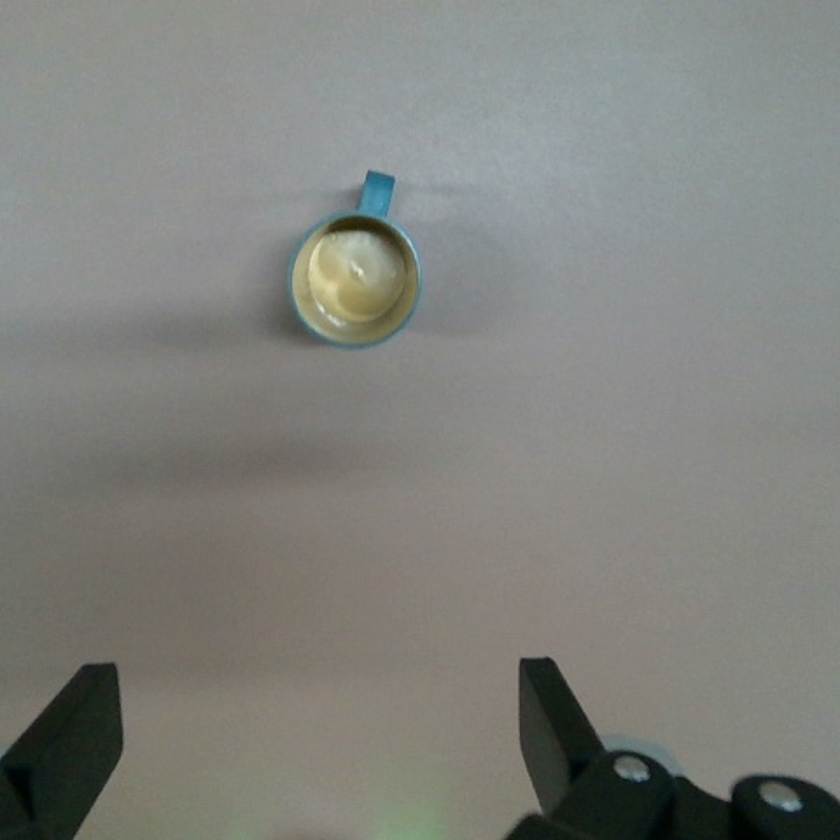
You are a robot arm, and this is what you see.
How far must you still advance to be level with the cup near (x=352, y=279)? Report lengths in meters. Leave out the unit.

0.349

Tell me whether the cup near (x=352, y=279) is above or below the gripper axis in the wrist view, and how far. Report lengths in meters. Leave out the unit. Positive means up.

0.125

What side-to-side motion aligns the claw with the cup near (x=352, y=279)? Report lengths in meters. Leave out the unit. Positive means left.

-0.003

